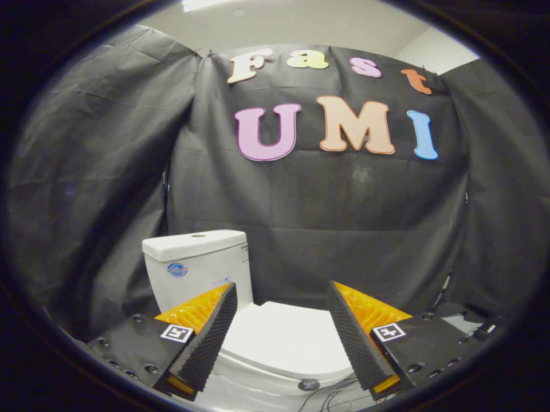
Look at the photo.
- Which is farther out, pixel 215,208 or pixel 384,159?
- pixel 215,208
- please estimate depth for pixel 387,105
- 65.1 cm
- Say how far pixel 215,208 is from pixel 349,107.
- 79.4 cm
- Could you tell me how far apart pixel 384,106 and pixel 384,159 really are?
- 31.8 cm
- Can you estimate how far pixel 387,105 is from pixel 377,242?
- 75.0 cm
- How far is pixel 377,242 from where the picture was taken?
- 72.1 cm
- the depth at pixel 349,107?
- 66.7 cm
